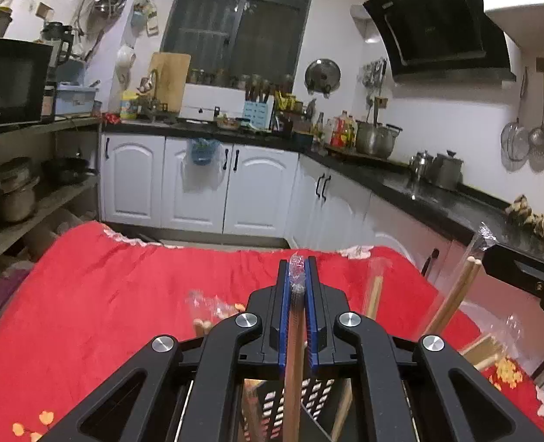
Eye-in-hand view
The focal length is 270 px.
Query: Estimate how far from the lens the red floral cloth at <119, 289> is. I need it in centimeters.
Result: around 37.2 centimeters
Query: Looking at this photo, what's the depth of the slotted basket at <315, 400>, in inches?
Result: around 7.8 inches
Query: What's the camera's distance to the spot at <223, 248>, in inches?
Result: around 68.1 inches
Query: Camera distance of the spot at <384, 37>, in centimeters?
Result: around 126.4 centimeters
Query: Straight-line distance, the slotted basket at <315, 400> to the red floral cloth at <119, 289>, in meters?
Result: around 0.334 meters
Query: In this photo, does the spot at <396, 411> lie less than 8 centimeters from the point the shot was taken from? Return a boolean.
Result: true
